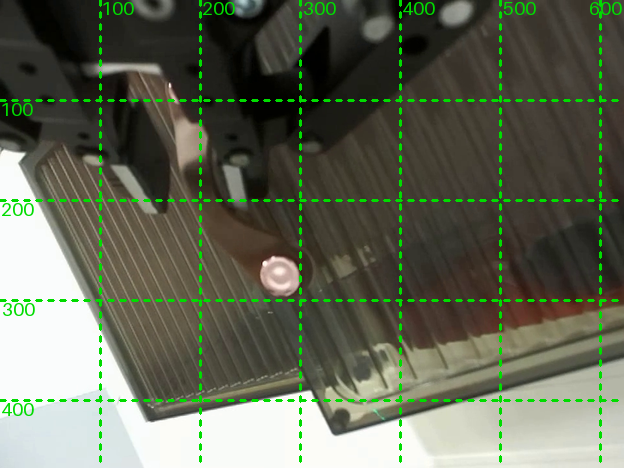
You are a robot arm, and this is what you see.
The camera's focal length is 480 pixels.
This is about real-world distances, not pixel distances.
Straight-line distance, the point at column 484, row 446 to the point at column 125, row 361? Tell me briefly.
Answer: Looks like 239 mm.
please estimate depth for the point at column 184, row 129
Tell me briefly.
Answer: Close to 164 mm.
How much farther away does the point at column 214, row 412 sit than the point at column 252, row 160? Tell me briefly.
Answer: Looks like 170 mm.
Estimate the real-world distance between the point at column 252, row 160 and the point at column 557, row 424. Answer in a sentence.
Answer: It comes to 157 mm.
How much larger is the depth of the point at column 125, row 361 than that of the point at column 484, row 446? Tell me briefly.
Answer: Around 122 mm deeper.
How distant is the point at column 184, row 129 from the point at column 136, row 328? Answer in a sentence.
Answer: It's about 200 mm.
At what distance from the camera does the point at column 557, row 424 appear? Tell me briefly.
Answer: 191 mm, roughly.
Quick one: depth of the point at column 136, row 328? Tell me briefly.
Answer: About 319 mm from the camera.
